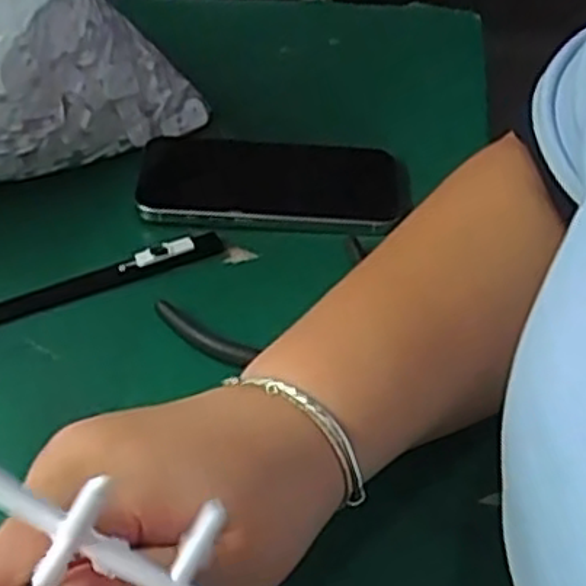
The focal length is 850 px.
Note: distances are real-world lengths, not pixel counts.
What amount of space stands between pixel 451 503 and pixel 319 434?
110 mm

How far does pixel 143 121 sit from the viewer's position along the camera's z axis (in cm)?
51.9

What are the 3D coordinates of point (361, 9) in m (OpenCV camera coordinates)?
(0.050, -0.203, 0.664)

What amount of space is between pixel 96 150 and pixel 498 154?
0.235 m

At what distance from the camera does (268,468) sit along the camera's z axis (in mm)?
247

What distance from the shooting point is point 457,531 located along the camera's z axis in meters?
0.342

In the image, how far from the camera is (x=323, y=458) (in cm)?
26.6

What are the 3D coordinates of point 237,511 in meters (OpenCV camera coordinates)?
(-0.016, 0.061, 0.233)

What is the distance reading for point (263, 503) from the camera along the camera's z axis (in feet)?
0.789

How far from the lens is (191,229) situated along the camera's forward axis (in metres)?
0.479

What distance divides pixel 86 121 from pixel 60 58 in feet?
0.118

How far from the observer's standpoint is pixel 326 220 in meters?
0.480

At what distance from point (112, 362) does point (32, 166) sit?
0.139 m

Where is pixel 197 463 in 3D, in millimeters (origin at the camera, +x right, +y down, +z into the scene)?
(-27, 48, 236)

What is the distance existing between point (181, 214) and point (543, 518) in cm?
30.0

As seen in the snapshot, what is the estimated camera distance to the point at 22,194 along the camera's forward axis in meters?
0.499

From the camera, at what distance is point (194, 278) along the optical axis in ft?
1.479

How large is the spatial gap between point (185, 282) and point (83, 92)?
0.119 meters
